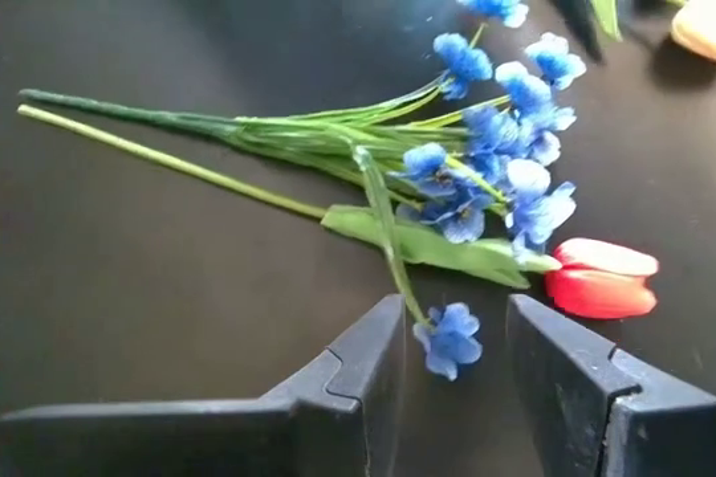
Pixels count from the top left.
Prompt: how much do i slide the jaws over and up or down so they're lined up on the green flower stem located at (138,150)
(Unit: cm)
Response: Move the gripper 16.3 cm left and 2.0 cm up.

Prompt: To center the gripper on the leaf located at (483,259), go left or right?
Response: For the leaf located at (483,259), it's right.

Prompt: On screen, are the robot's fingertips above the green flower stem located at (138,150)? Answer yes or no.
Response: No.

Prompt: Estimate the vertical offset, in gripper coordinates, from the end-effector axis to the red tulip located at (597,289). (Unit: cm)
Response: The TCP, moving up or down in the end effector's frame to center on the red tulip located at (597,289), needs to go 2.7 cm down.

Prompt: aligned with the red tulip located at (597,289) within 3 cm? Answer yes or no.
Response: No.

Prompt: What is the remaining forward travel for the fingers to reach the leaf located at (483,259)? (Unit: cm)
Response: The leaf located at (483,259) is 7.6 cm ahead.

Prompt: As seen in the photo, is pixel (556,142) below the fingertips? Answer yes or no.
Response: No.

